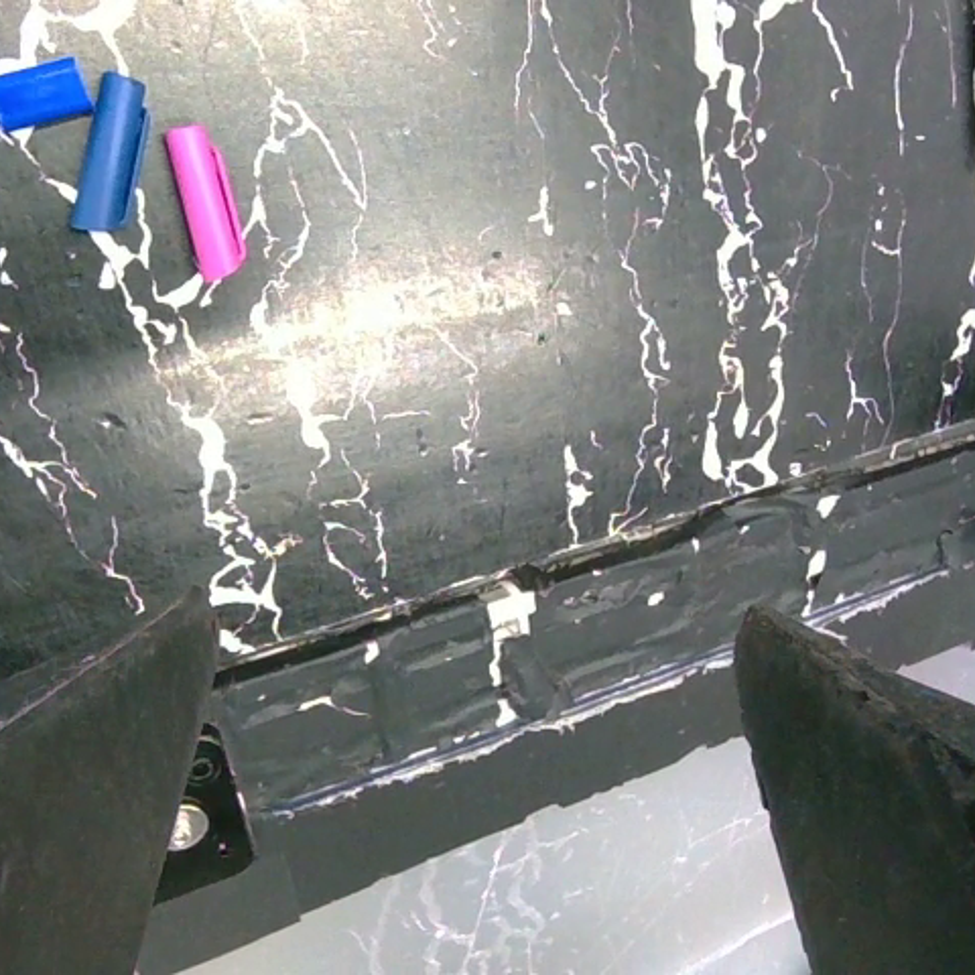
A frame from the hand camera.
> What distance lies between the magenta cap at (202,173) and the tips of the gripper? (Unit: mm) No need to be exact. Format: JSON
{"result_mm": 163}
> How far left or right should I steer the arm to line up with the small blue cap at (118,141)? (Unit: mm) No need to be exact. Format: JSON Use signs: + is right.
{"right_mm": -96}
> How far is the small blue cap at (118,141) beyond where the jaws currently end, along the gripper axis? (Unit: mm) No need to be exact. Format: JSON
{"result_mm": 140}
